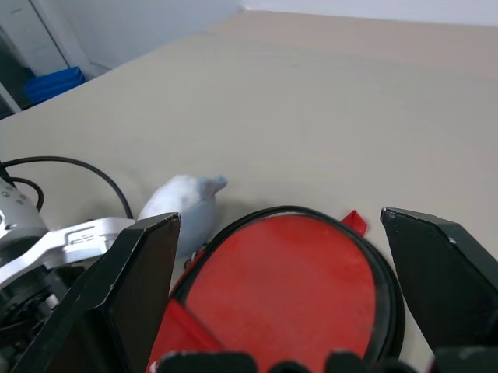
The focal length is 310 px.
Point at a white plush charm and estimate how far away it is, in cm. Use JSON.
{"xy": [187, 194], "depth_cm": 28.3}
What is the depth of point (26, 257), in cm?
21.1
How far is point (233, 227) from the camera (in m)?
0.298
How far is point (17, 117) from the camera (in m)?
0.641
